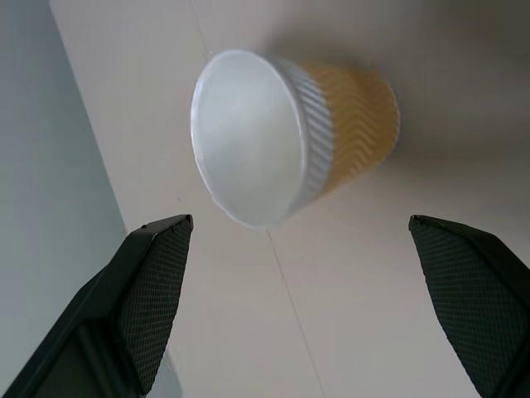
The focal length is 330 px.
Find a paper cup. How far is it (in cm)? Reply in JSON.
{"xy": [258, 137], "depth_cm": 14.8}
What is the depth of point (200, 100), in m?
0.15
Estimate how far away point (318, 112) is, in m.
0.12
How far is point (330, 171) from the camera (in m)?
0.13
